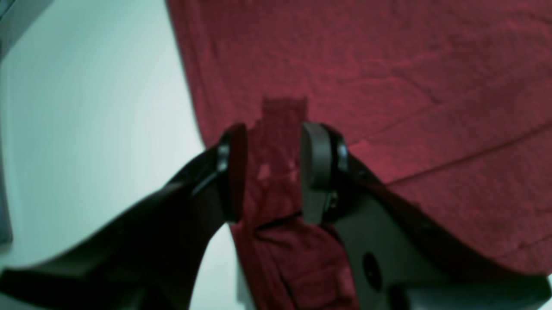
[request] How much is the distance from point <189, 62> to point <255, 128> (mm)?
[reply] 89 mm.
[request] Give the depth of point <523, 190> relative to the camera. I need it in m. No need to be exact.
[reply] 0.13 m.
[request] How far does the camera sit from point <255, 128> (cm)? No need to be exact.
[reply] 19 cm.
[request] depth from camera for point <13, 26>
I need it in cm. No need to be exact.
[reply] 31 cm.
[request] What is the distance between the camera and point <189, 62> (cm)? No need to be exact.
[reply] 21 cm.
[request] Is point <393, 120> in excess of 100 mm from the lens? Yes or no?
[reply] Yes.
